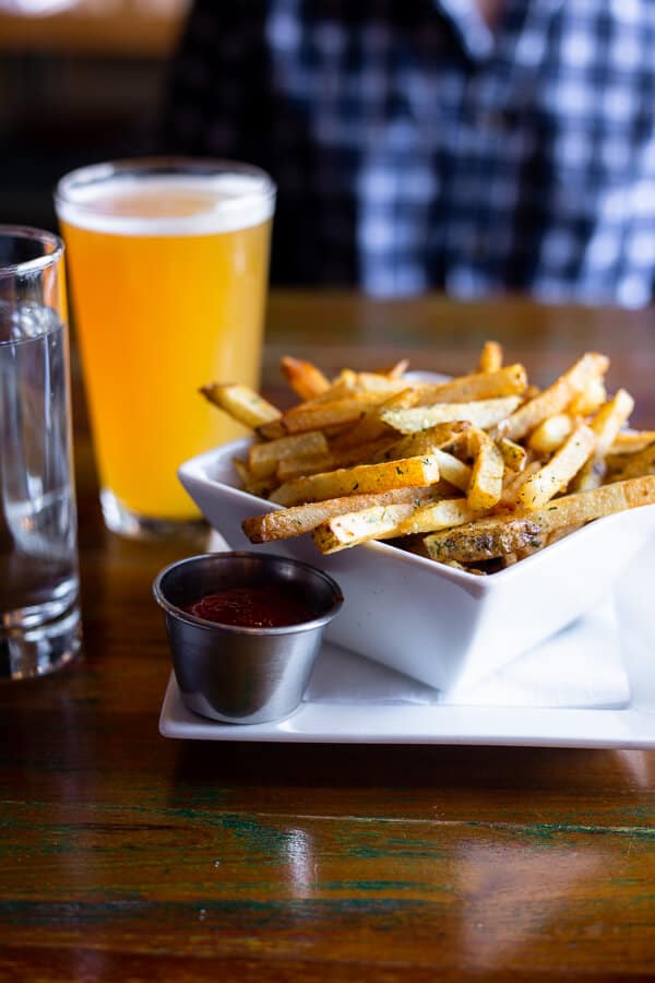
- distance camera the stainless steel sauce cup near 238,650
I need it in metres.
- ~0.520 metres
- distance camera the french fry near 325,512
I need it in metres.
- ~0.538 metres
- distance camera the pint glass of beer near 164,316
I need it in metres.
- ~0.703 metres
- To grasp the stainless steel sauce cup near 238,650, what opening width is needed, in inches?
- ~2.0 inches
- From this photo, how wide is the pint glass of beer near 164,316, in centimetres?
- ~7.7 centimetres
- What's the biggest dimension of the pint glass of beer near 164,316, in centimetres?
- ~15.5 centimetres
